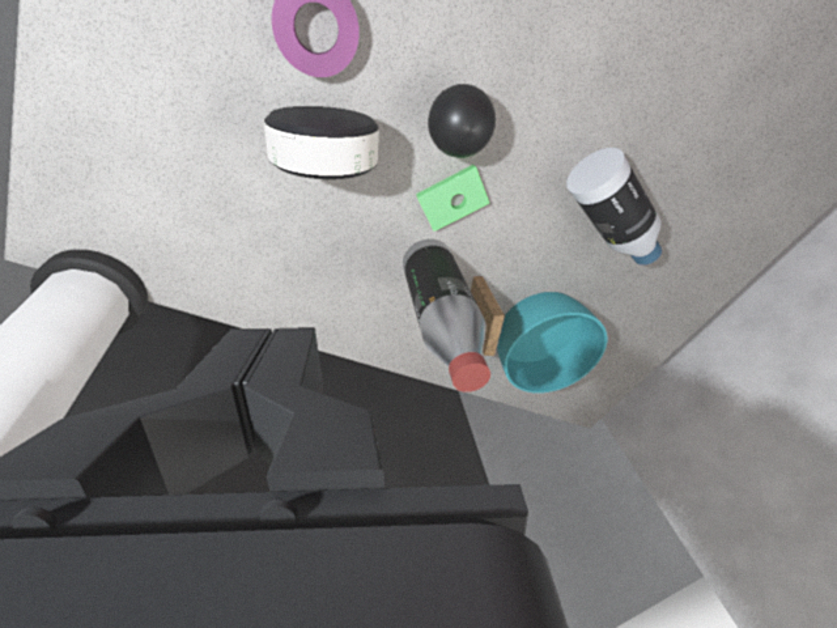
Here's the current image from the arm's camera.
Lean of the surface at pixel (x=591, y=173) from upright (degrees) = 0
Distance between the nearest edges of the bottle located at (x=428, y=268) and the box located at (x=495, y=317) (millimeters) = 30
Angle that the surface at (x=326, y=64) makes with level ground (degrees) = 0
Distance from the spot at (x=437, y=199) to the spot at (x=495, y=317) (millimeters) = 129
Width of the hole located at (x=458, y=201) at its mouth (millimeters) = 17
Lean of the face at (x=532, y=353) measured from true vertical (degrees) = 89
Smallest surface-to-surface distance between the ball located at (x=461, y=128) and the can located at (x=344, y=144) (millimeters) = 43
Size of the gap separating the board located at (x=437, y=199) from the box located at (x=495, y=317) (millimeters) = 78
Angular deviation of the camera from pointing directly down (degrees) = 38
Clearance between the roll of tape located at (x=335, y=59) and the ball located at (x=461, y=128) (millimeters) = 69
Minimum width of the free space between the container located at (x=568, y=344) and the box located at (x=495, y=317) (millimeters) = 31
